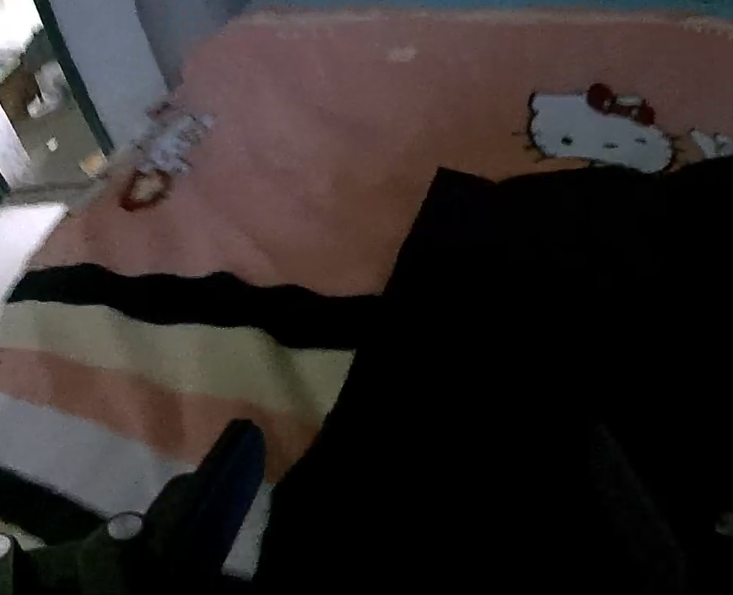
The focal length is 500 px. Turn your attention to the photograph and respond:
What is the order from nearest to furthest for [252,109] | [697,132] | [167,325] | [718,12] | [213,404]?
[213,404]
[167,325]
[697,132]
[252,109]
[718,12]

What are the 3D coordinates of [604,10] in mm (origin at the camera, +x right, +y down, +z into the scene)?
(339, -428, 586)

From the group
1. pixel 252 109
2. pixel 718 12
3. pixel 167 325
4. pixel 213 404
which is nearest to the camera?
pixel 213 404

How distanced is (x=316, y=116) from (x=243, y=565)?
378 mm

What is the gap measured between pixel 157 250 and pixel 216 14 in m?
1.003

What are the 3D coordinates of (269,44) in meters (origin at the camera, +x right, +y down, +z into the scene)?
(-0.140, -0.342, 0.611)

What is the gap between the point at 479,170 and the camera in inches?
14.24

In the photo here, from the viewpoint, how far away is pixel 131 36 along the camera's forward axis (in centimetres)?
89.4

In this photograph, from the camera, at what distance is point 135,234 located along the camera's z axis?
0.374 m

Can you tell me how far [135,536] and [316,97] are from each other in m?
0.466

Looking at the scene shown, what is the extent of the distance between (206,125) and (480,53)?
0.310 m

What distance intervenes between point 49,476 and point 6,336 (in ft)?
0.505

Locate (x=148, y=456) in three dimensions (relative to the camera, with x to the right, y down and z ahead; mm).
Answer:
(-121, 86, 246)

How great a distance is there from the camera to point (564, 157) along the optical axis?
367 mm

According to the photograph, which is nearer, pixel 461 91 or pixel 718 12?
pixel 461 91

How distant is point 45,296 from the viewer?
349 mm

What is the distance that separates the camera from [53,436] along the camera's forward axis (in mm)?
265

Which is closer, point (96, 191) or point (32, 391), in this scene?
point (32, 391)

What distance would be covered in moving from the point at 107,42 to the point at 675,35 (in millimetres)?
1098

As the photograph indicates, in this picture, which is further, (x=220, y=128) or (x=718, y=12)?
(x=718, y=12)

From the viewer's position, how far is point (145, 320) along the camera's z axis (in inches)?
12.17

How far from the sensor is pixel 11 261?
127.1 centimetres

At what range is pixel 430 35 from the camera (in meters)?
0.556
